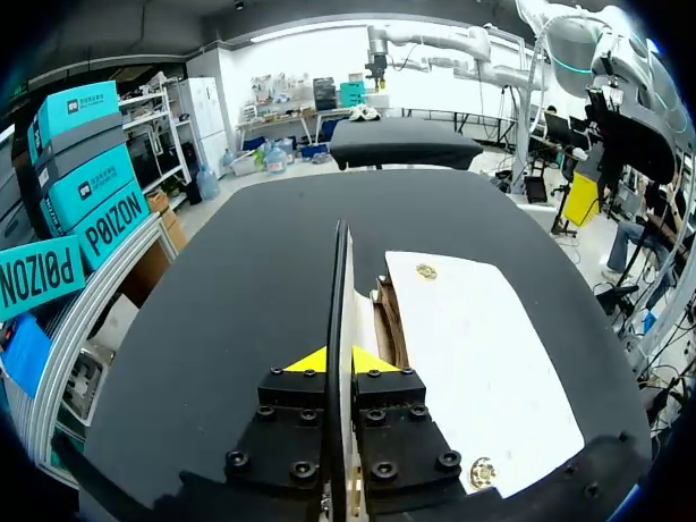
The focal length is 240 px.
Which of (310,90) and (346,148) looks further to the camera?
(310,90)

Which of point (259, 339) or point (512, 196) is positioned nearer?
point (259, 339)

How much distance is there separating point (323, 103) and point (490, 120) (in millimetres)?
3143

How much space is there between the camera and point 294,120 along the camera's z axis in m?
3.617

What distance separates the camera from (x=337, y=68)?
3246mm

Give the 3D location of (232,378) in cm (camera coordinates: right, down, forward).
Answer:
(-11.4, 11.7, 19.9)

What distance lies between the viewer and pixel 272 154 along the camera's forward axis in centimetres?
317.8

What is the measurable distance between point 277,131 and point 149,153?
2.353m

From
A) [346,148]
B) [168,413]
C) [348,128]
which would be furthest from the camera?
[348,128]

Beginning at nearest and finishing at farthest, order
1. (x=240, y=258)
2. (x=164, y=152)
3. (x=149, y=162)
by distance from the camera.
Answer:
(x=240, y=258) < (x=149, y=162) < (x=164, y=152)

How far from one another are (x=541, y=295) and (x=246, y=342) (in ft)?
1.201

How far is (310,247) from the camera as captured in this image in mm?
362

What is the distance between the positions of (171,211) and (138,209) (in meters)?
0.208

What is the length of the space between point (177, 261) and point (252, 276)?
197 mm

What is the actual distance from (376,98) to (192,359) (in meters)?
4.279

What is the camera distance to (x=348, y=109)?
134.44 inches

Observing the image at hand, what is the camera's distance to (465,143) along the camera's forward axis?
0.885m

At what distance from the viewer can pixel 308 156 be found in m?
3.579

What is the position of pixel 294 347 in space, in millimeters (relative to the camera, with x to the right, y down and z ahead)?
(-54, 88, 227)

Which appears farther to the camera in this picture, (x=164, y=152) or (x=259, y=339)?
(x=164, y=152)

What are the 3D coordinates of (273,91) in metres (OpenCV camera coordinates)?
(-1.344, -3.137, 3.468)

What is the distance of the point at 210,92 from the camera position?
274.3cm

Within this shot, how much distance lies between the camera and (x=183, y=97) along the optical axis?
88.93 inches
